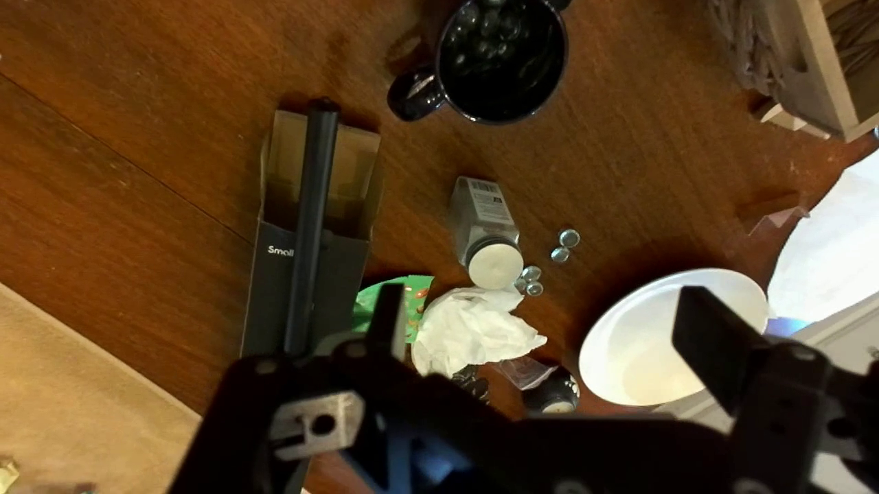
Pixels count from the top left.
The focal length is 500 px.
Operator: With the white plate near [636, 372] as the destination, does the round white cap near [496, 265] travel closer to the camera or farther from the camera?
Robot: Farther.
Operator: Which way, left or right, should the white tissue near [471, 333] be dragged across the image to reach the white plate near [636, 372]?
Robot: Right.
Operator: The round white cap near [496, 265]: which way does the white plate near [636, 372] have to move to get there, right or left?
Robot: Left.
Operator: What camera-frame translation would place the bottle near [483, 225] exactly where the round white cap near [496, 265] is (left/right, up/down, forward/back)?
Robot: Right 0.9 centimetres, down 3.0 centimetres and back 0.8 centimetres.
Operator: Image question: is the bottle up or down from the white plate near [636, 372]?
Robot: Up.
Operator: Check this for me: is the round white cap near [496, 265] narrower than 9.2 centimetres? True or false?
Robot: True.
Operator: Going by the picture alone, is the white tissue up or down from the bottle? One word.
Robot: Down.
